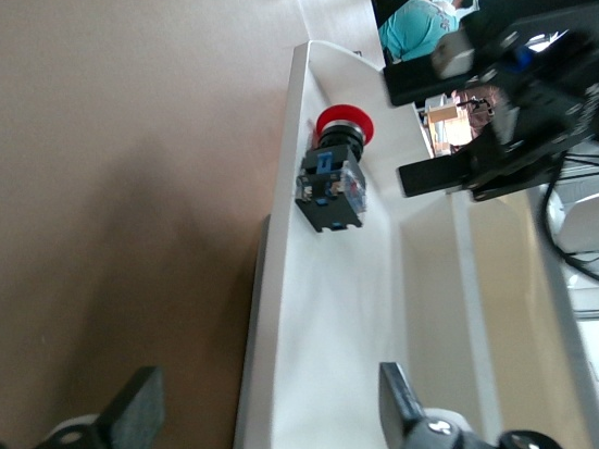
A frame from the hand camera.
Q1. Let me know the depth of pixel (372, 334). Reply in plain English.
A1. I'd estimate 32.0 centimetres.

Q2. Tell me the distance from the viewpoint to pixel (75, 200). Reply in plain English.
A2. I'd estimate 27.0 centimetres.

Q3. Which one is closer to the lens, pixel (153, 74) or pixel (575, 27), in this image? Reply in plain English.
A3. Pixel (575, 27), I think.

